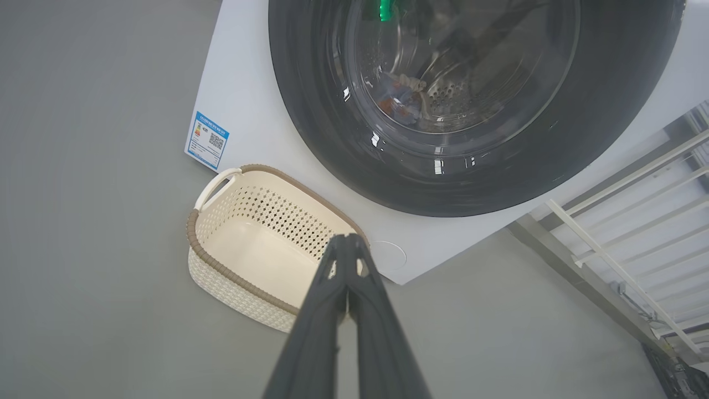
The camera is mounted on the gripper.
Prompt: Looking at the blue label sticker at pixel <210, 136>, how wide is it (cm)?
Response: roughly 7.1 cm

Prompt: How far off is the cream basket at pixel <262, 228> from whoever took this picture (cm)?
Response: roughly 56.9 cm

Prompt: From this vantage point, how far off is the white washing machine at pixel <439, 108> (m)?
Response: roughly 0.439 m

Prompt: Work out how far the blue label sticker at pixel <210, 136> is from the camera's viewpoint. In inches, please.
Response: roughly 20.3 in

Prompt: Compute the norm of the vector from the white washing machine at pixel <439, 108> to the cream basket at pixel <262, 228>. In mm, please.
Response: roughly 413 mm

